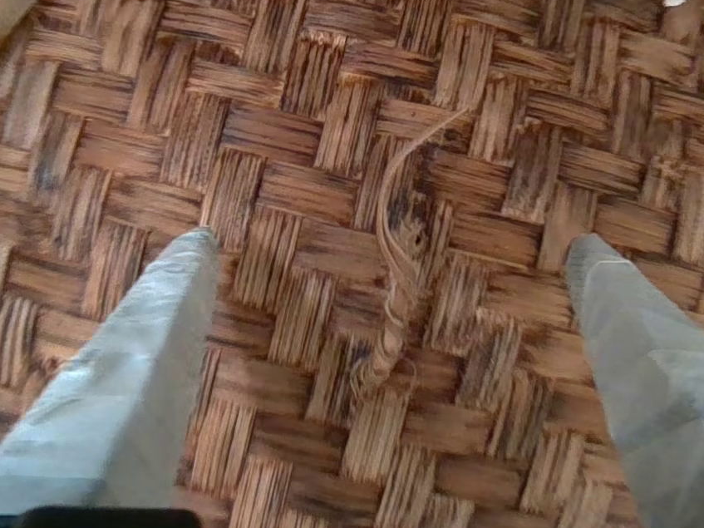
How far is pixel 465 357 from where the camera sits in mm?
142

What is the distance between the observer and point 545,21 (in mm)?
140

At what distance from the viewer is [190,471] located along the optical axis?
14.4 centimetres

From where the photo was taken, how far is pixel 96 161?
0.472ft

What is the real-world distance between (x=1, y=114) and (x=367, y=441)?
5.25 inches

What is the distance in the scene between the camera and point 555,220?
0.464ft

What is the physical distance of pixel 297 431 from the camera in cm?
14.3

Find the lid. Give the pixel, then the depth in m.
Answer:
(311, 120), 0.141 m

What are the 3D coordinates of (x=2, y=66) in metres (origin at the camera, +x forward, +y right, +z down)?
(0.144, -0.096, -0.054)

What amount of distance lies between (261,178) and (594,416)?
0.11 metres

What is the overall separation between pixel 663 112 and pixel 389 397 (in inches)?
4.12

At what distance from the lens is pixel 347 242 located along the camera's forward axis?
0.465ft

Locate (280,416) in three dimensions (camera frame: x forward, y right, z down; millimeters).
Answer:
(143, -19, 40)

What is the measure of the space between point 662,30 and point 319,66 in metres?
0.09

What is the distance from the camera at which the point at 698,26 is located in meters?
0.14
